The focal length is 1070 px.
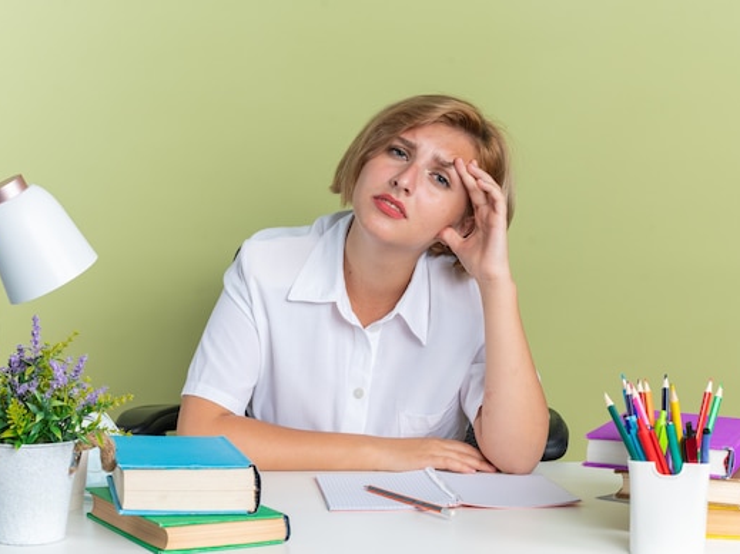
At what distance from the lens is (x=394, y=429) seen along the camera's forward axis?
2.12 m

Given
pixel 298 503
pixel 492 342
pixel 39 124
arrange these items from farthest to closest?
pixel 39 124 → pixel 492 342 → pixel 298 503

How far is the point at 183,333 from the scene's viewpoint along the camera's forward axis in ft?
9.00

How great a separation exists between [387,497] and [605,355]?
4.76 ft

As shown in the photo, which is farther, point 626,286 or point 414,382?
point 626,286

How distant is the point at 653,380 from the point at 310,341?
1087 mm

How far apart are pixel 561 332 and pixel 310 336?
93 centimetres

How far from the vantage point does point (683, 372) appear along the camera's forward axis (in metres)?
2.80

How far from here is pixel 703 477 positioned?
48.4 inches

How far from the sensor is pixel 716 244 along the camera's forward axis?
2.78m

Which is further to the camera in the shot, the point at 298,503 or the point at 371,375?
the point at 371,375

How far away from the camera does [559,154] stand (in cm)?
278

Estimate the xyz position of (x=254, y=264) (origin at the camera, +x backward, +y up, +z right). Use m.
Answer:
(-2.09, 0.02, -0.22)

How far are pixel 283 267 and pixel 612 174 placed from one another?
1.08m

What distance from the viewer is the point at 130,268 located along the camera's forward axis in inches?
107

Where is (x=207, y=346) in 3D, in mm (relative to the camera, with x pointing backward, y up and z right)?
(-2008, -130, -303)

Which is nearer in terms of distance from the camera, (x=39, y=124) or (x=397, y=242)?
(x=397, y=242)

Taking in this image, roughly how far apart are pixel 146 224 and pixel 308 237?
694mm

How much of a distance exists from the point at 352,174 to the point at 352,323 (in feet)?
1.01

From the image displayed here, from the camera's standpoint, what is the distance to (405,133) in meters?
2.05

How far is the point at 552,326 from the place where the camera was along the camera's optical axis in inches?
110

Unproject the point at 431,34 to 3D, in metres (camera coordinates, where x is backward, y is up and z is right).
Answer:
(-2.78, 0.63, 0.16)

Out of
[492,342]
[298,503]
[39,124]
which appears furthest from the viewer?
[39,124]
